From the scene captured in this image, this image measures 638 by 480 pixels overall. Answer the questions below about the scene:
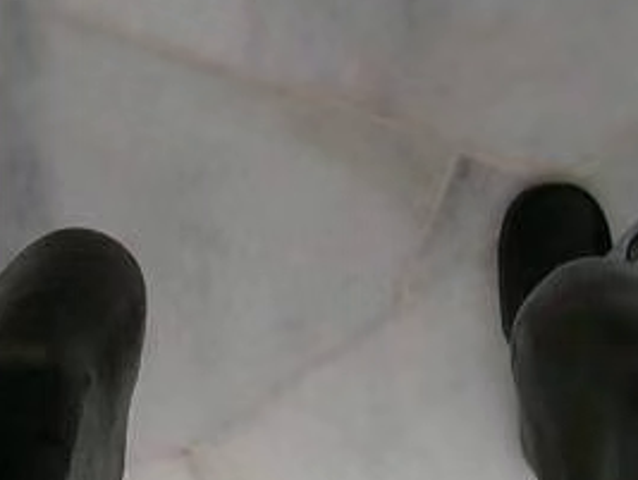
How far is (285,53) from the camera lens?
2.065 feet

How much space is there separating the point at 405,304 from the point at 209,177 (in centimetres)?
15.3

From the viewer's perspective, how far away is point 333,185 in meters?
0.637

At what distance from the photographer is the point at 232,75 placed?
2.080 ft

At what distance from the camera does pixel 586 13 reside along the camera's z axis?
2.009ft

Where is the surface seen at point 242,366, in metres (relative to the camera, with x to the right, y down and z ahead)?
(-0.052, 0.086, 0.657)

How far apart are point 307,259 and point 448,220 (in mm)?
95

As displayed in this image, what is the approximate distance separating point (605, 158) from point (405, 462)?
23.7 cm

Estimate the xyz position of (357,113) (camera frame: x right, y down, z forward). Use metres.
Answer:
(0.024, -0.080, 0.630)

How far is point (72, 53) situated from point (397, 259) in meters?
0.254

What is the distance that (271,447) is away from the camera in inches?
26.06

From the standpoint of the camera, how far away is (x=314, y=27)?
62.6cm

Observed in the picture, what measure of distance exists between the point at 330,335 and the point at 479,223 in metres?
0.121

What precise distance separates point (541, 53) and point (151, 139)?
10.03 inches

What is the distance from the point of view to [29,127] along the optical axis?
651 millimetres

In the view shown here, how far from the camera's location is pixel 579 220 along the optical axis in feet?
1.988

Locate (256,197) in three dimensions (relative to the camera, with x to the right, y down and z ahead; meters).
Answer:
(-0.042, -0.028, 0.642)

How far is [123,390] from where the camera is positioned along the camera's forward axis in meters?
0.099
